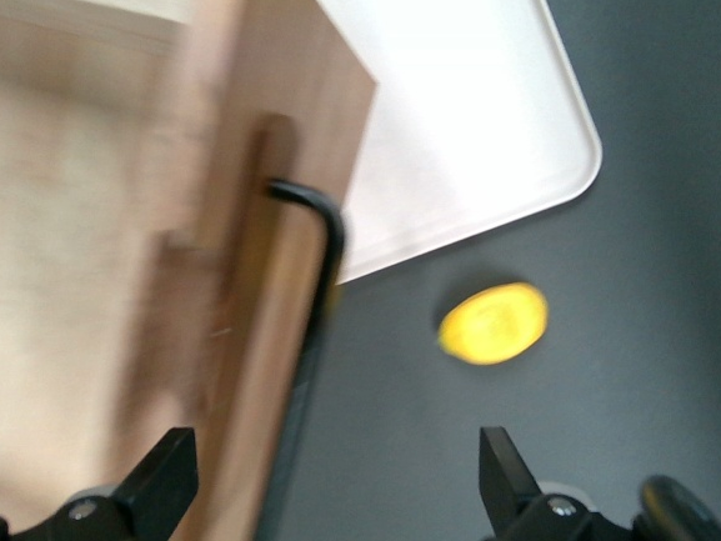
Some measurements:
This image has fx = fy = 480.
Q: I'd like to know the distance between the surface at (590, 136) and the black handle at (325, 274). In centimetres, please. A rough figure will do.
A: 30 centimetres.
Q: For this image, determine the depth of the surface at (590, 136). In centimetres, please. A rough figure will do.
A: 37 centimetres.
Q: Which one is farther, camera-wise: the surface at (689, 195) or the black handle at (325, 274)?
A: The surface at (689, 195).
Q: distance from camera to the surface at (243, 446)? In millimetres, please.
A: 194 millimetres.
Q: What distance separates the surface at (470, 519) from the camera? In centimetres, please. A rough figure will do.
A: 42 centimetres.
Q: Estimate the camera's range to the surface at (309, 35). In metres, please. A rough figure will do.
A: 0.18 metres.
